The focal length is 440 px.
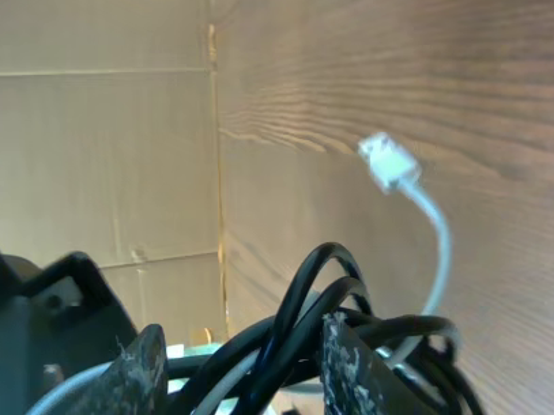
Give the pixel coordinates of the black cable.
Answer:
[298,283]

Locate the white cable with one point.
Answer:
(441,248)

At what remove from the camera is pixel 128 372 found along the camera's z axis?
77mm

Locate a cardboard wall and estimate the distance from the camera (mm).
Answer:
(76, 135), 793 mm

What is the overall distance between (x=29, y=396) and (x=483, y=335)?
29.0cm

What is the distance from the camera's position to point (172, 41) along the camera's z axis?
2.692 feet

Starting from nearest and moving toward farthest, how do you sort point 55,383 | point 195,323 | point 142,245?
point 55,383
point 142,245
point 195,323

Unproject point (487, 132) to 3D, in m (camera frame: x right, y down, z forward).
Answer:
(0.132, -0.047, 0.290)

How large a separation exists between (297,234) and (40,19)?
0.588 m

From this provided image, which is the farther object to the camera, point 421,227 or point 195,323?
point 195,323

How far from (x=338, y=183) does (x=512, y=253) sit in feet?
0.691

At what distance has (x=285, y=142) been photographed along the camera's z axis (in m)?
0.585

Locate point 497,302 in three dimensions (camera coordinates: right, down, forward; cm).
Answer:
(14.1, 6.1, 29.8)

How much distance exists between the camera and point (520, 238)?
278mm

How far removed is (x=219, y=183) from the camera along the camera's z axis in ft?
2.998

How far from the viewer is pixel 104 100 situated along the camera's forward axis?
79.7cm

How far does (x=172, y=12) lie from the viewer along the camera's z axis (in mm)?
809

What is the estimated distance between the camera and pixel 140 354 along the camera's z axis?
3.37 inches

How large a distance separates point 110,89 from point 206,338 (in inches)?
22.57

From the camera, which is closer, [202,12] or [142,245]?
[202,12]
